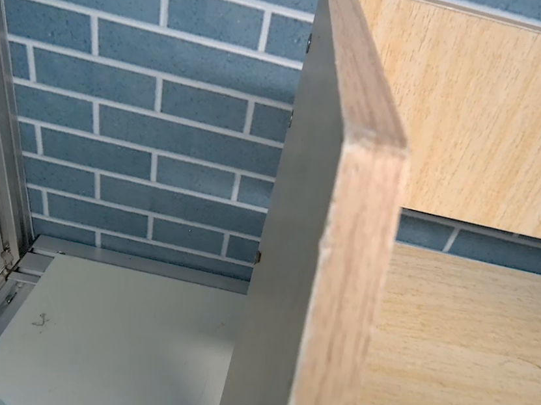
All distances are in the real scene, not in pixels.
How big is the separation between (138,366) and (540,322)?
0.35 m

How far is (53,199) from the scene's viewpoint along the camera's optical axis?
1.743ft

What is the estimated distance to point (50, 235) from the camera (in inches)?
22.30

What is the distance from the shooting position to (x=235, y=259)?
55.2 cm

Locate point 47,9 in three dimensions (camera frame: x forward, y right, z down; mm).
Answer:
(396, -205, -167)

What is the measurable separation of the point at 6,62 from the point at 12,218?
17.3cm

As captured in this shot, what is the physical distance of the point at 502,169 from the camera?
0.627ft

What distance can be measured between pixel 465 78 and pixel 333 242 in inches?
5.31

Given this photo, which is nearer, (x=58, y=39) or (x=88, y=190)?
(x=58, y=39)

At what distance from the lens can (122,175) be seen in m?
0.50

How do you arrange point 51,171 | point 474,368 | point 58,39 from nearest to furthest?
point 474,368, point 58,39, point 51,171

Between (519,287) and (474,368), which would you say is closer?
(474,368)

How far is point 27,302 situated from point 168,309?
142 mm

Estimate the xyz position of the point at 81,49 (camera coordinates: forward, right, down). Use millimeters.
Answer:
(416, -181, -139)

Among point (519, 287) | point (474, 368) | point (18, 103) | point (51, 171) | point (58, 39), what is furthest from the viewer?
point (51, 171)

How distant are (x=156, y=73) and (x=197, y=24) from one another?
0.07 m

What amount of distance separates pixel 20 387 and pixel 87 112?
0.24m

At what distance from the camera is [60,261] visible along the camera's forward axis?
514 mm

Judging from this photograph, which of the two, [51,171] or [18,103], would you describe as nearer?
[18,103]

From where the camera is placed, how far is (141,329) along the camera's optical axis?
1.530 feet

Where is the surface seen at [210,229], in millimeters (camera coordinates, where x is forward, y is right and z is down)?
(529, -71, 28)

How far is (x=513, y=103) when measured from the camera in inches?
6.82

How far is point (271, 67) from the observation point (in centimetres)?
40.4
